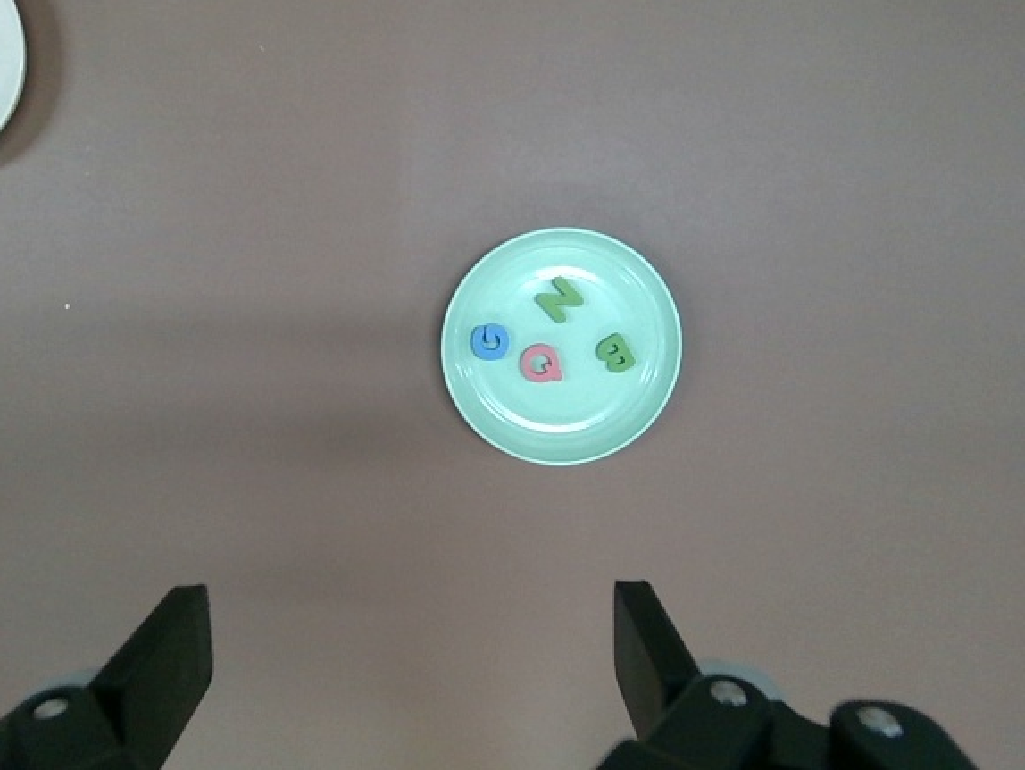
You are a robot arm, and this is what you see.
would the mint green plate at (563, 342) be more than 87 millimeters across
yes

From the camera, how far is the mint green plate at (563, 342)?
0.592 meters

